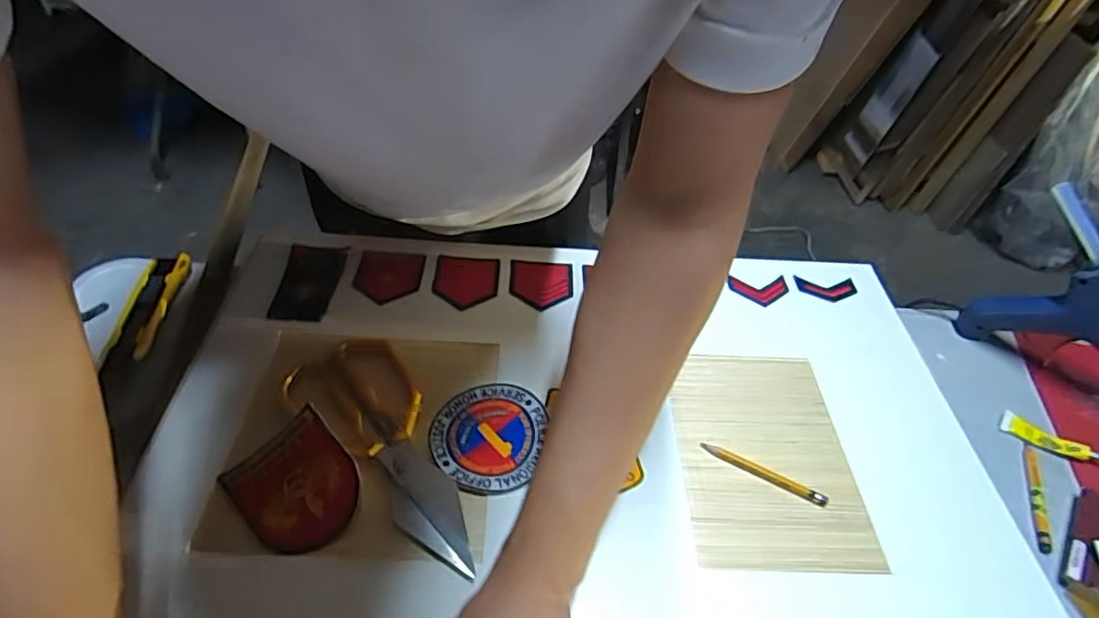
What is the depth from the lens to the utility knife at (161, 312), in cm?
53.2
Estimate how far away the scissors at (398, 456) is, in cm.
45.3
